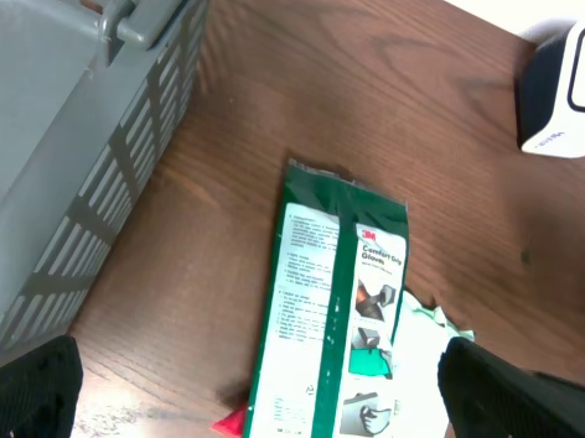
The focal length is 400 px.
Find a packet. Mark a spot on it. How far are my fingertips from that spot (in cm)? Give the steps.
Where the fingertips would meet: pixel (252, 359), depth: about 9.5 cm
Packet: pixel (321, 397), depth: about 32.6 cm
Ahead = object depth - fingertip depth = 32.6 - 9.5 = 23.1 cm
Right of the fingertips: about 5.4 cm
Down from the fingertips: about 11.3 cm
Distance = sqrt(ahead^2 + right^2 + down^2) = sqrt(23.1^2 + 5.4^2 + 11.3^2) = 26.3 cm
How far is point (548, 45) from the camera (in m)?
0.430
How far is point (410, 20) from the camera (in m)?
0.475
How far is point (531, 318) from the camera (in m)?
0.423
